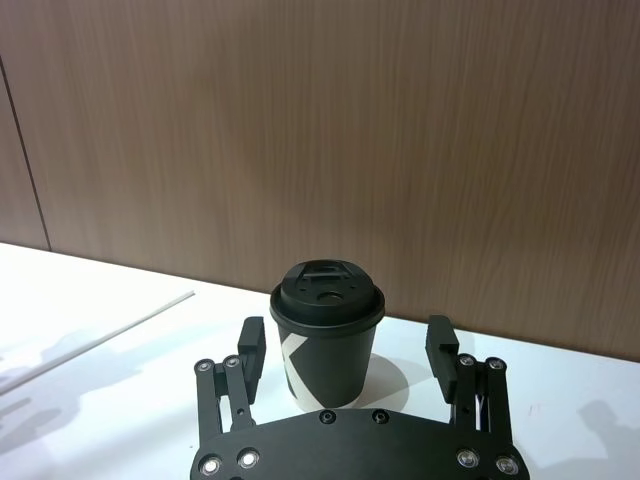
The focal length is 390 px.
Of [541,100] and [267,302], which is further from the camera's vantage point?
[267,302]

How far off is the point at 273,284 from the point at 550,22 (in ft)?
1.26

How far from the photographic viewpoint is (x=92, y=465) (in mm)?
276

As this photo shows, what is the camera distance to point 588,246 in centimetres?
36.7

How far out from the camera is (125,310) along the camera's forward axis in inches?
18.30

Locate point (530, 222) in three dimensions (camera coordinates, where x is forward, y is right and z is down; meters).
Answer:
(0.376, 0.201, -0.017)

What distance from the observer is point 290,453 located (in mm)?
108

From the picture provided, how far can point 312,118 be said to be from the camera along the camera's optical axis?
0.41 metres

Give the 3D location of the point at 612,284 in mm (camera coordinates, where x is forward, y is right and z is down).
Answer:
(373, 279, 42)

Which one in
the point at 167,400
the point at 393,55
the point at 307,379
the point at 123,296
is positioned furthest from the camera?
the point at 123,296

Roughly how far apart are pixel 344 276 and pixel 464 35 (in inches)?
9.14

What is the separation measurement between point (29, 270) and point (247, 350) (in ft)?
1.80

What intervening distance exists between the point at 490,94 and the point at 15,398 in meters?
0.49

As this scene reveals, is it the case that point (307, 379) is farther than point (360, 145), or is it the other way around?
point (360, 145)

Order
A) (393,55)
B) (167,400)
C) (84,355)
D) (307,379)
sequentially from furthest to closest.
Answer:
1. (84,355)
2. (393,55)
3. (167,400)
4. (307,379)

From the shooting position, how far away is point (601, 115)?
1.071 ft

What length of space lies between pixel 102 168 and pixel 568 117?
536mm

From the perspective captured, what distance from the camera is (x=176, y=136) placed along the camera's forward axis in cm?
46.5

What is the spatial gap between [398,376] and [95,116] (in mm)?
473

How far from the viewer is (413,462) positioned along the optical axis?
10.5cm

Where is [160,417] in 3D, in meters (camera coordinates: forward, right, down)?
(0.317, -0.131, 0.144)

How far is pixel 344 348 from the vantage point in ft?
0.93
